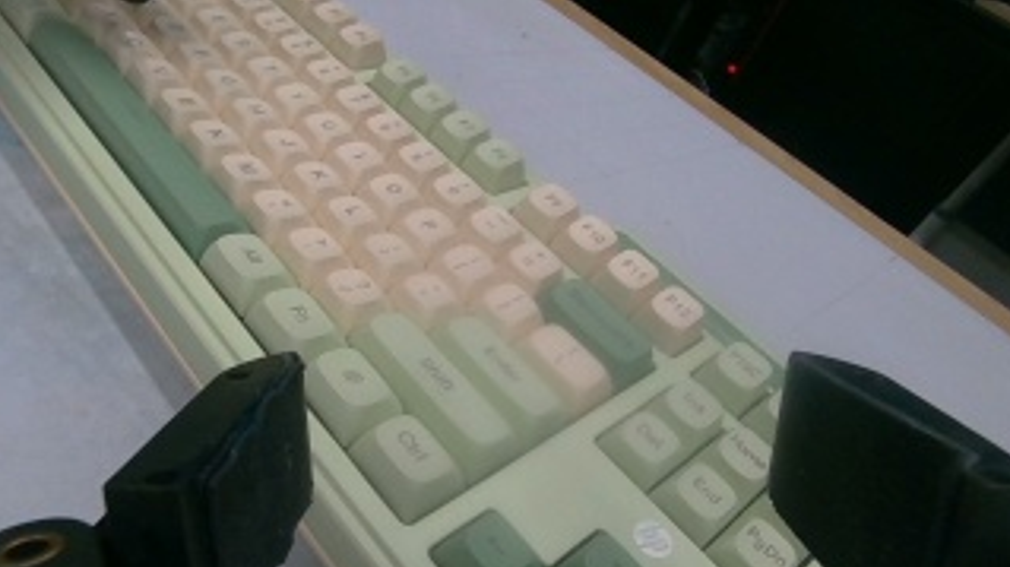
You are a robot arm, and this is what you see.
The real width of the Ctrl key at 400,457 is roughly 17 mm.
The Ctrl key at 400,457 is at a depth of 153 mm.
